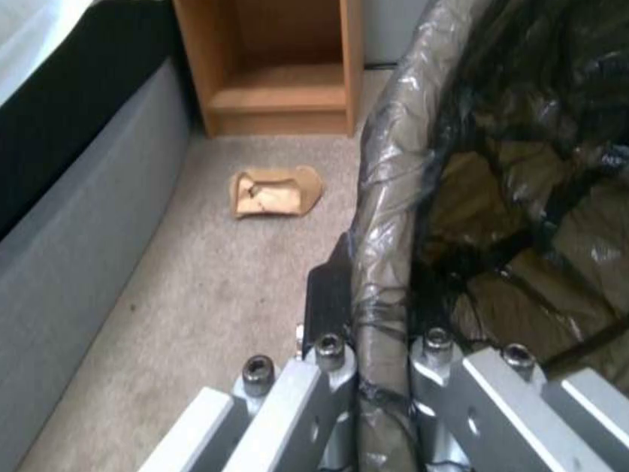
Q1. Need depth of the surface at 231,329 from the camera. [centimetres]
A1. Around 64.7 centimetres.

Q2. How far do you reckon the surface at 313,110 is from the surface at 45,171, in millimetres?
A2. Around 597 millimetres.

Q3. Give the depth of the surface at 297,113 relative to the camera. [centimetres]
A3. Around 100.5 centimetres.

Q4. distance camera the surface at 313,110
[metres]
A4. Around 0.989 metres.

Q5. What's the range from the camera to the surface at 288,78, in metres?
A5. Around 1.084 metres.

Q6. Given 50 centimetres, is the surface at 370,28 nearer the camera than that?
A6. No.

